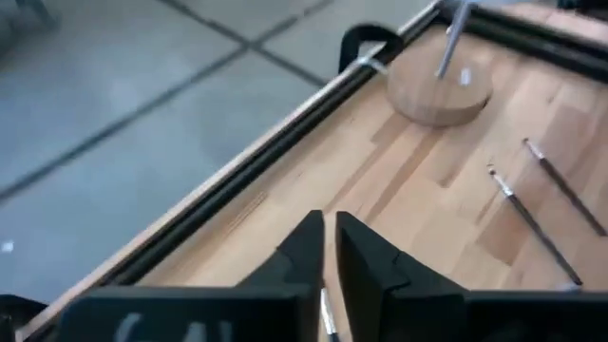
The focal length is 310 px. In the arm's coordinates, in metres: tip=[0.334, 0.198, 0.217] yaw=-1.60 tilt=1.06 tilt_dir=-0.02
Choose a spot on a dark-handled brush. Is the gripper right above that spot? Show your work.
Dark-handled brush: pixel (505, 189)
Going straight down, the gripper lands: below the picture
Offset right in the picture ≈ 0.219 m
Offset up in the picture ≈ 0.161 m
Picture right, in the arm's axes = (cos(yaw), sin(yaw)) = (cos(-1.60), sin(-1.60)) = (-0.029, -1.000)
Picture up, in the arm's axes = (-sin(yaw), cos(yaw)) = (1.000, -0.029)
Move = offset right * picture right + offset up * picture up = 0.219 * (-0.029, -1.000) + 0.161 * (1.000, -0.029) = (0.155, -0.224) m
Target = tip + move = (0.334, 0.198) + (0.155, -0.224) = (0.489, -0.026) m
Length of the move = sqrt(0.155^2 + (-0.224)^2) = 0.272 m
Lined up (within 0.02 m)? 0.272 >= 0.02, so no
